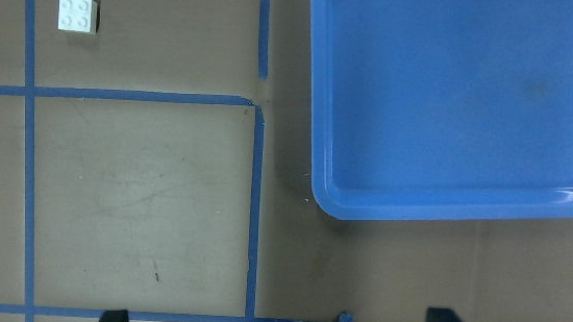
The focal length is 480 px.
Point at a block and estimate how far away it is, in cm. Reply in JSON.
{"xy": [78, 13], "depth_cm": 46.3}
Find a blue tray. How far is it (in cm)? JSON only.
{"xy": [442, 42], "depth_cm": 46.8}
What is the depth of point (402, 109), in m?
0.477
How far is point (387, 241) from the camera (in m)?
0.498
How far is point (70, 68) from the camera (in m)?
0.477
